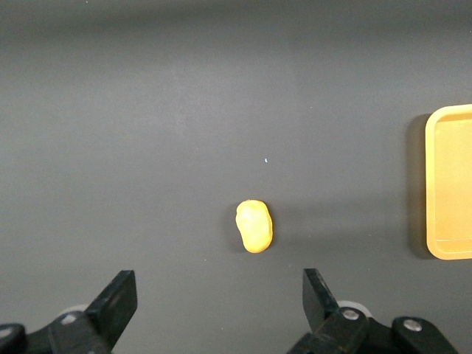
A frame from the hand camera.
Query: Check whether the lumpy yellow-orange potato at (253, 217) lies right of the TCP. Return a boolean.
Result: True
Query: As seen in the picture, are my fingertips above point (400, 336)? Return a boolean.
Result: True.
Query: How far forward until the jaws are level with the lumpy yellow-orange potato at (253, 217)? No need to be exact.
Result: I'd say 32 centimeters.
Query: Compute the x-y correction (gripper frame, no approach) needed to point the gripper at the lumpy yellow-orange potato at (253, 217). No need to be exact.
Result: Move the gripper 4 centimeters to the right and 3 centimeters down.
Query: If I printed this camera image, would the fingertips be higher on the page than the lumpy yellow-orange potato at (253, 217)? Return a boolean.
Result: False.
